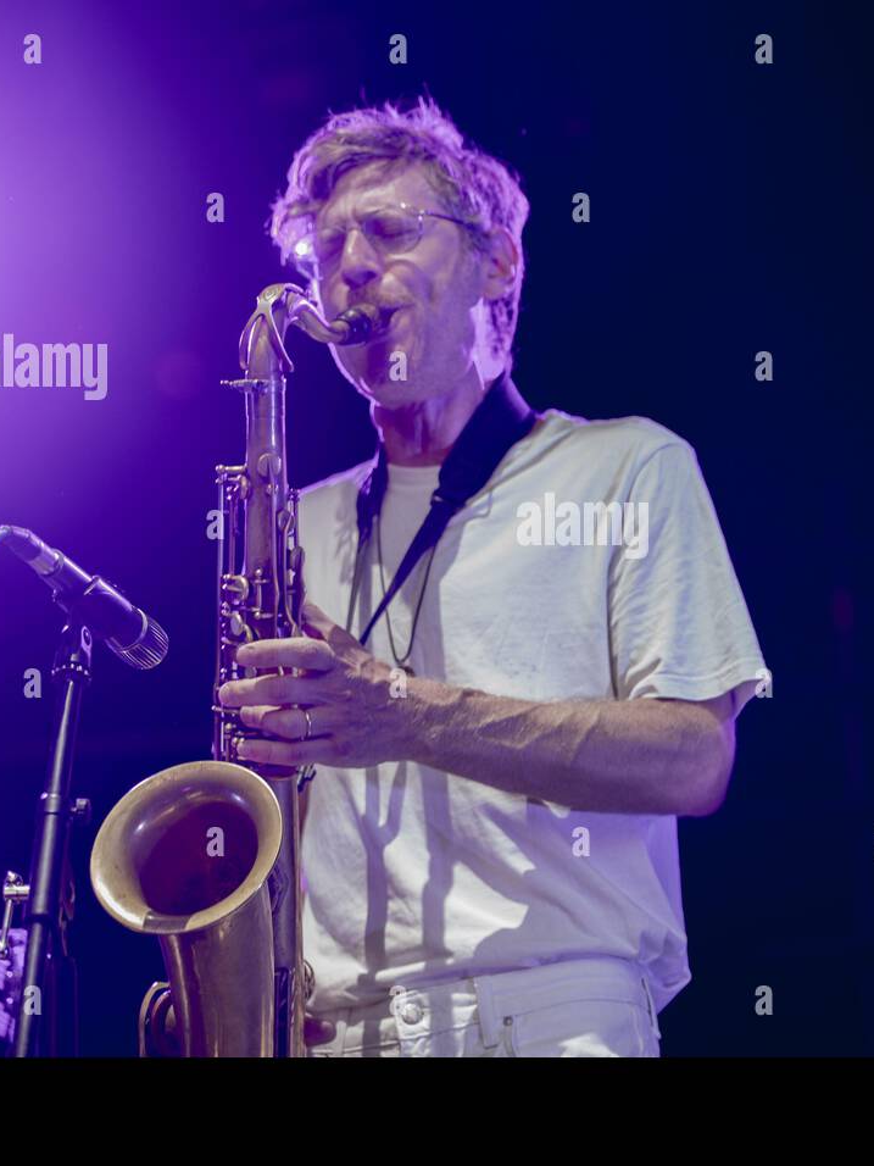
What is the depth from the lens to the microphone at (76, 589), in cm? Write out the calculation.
Opposite edges: (3, 528), (165, 658)
Real size across the view ≈ 34.7 cm
Size in the image = √((165 − 3)² + (658 − 528)²) = 208 px
Focal length ≈ 1610 px
Depth = focal length × real size / size in the image = 1610 × 34.7 / 208 = 268.6 cm
